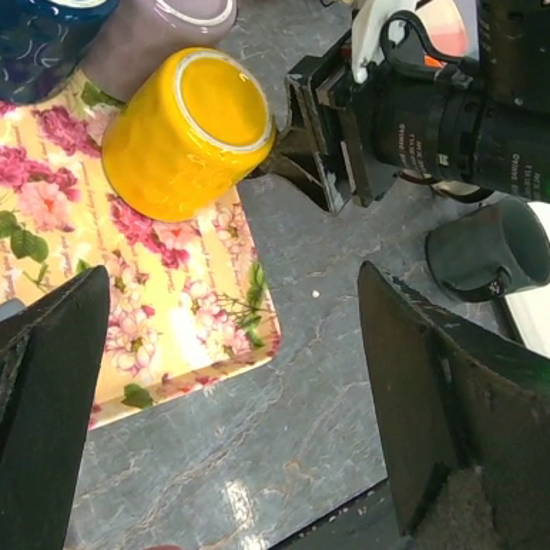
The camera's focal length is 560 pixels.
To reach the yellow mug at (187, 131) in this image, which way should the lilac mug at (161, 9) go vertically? down
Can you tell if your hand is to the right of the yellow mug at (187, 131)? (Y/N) Y
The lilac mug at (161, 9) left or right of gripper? left
